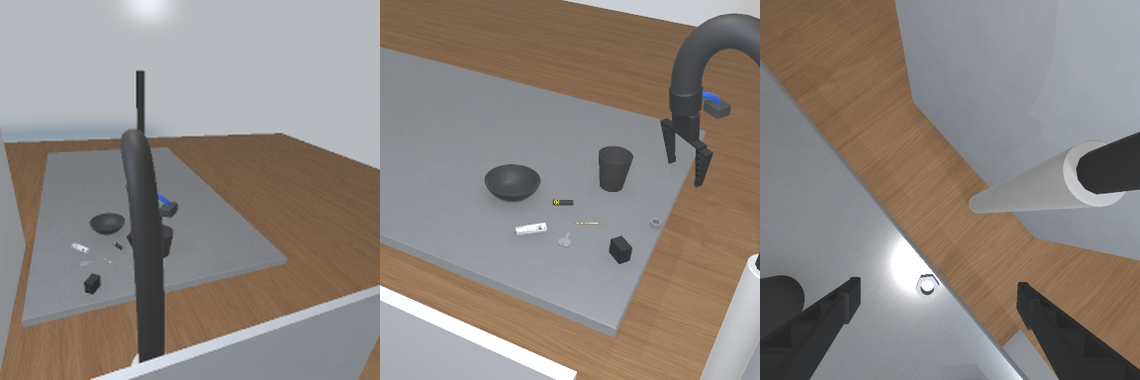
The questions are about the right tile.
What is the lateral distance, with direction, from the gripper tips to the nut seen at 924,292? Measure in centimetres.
2 to the left
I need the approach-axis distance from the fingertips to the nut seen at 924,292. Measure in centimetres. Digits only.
13
